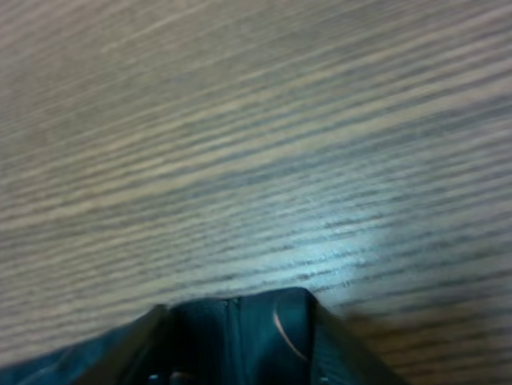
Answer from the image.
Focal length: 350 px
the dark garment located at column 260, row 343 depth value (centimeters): 10
